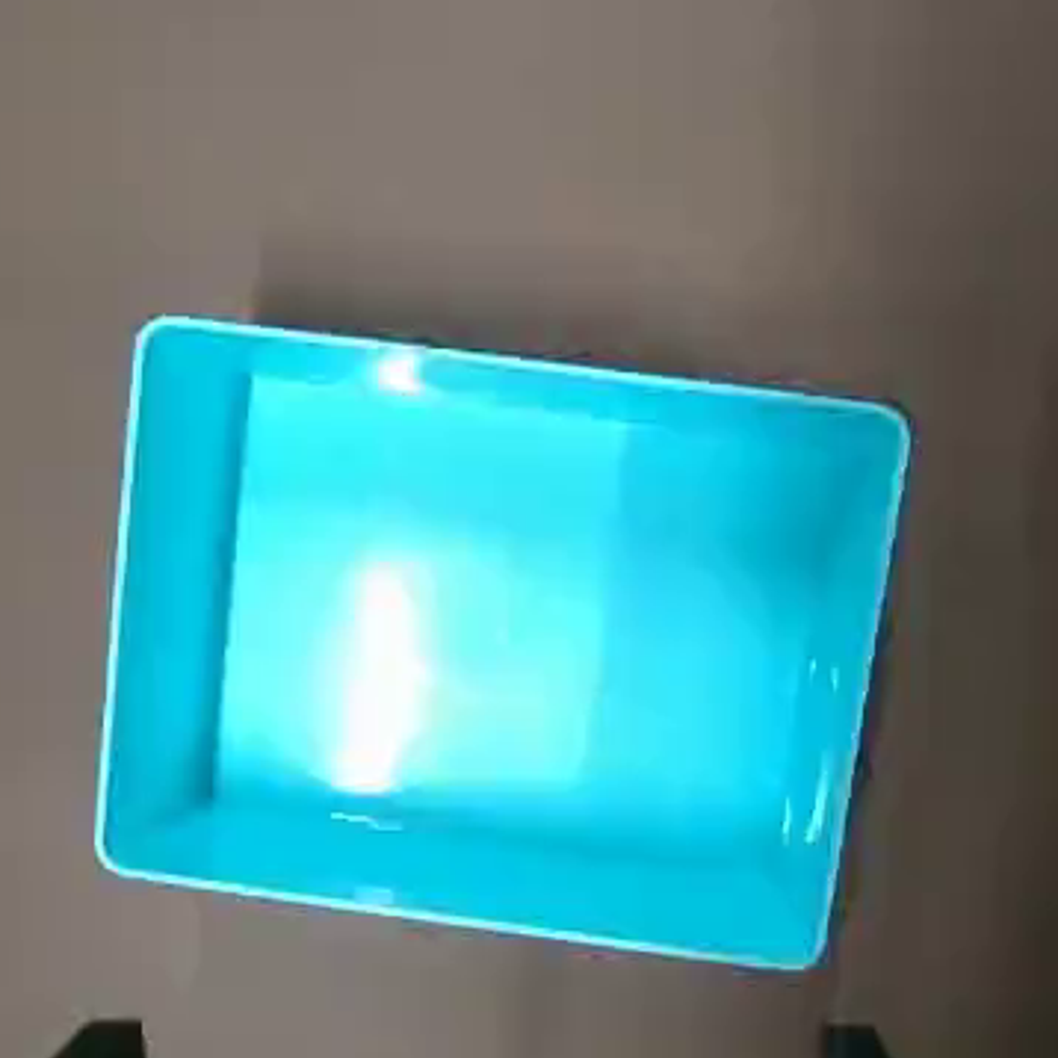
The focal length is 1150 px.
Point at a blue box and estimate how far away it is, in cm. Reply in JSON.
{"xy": [500, 639], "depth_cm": 57.6}
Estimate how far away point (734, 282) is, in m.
0.553
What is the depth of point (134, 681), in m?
0.505
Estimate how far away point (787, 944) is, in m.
0.501
